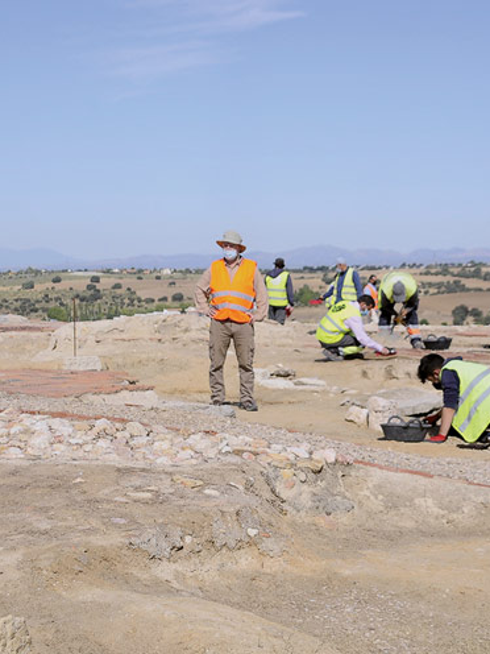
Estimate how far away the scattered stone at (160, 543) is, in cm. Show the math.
Endpoints: (129, 541), (185, 544)
Real span: about 29.1 cm
Span in the image = sqrt((185 - 129)^2 + (544 - 541)^2) = 56 px
Focal length: about 810 px
Distance = focal length * real span / span in the image = 810 * 29.1 / 56 = 420.9 cm
